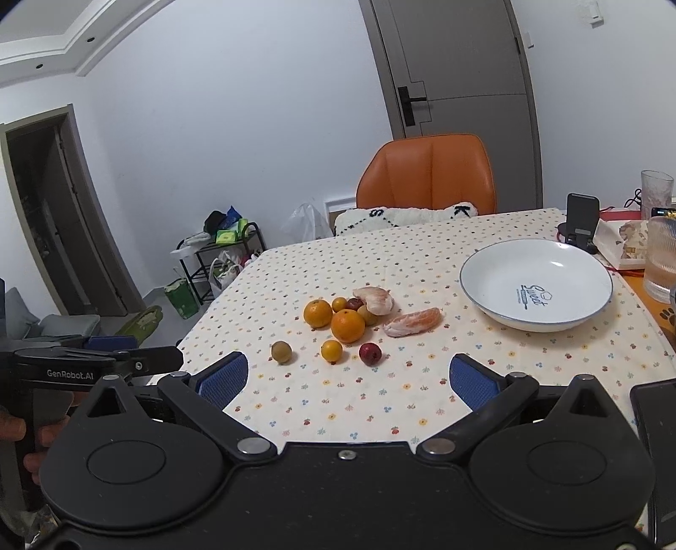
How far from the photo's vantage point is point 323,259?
2.048ft

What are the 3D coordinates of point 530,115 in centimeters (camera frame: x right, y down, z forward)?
(106.4, -95.3, 143.0)

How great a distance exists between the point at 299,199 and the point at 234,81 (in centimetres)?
91.1

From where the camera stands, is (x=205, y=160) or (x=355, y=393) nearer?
(x=355, y=393)

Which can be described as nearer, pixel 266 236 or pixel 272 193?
pixel 272 193

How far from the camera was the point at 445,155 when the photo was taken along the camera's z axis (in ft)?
2.899

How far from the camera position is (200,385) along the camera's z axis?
0.090 metres

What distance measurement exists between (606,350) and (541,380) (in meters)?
0.092

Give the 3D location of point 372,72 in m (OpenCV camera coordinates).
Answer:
(0.140, -1.165, 1.505)

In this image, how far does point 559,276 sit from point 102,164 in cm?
308.6

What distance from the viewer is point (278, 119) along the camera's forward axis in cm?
172.0

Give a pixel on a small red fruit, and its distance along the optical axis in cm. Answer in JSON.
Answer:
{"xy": [370, 353], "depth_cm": 33.4}

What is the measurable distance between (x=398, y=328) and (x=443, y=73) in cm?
166.8

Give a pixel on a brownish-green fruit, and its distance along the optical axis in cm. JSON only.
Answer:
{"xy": [282, 352], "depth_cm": 37.0}

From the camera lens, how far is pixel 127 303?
244.3 cm

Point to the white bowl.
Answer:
(486, 296)

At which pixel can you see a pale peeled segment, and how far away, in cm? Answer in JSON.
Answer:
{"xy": [374, 299], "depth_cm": 40.1}

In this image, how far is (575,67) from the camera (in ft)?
2.703

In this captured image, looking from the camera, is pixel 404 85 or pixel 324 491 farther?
pixel 404 85

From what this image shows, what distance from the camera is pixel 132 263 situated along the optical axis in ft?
7.810

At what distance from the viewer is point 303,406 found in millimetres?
307
